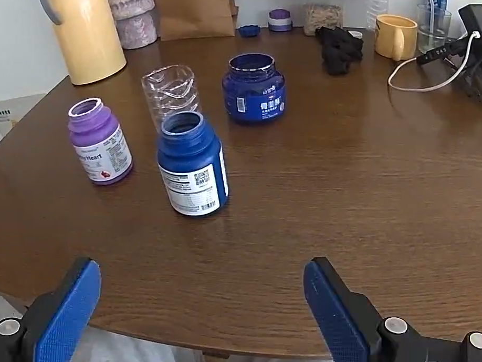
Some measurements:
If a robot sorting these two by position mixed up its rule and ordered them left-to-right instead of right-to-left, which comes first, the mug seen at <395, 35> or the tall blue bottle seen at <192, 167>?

the tall blue bottle

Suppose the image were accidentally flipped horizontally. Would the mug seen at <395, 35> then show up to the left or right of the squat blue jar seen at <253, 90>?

left

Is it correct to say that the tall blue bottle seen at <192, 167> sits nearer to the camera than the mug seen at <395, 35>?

yes

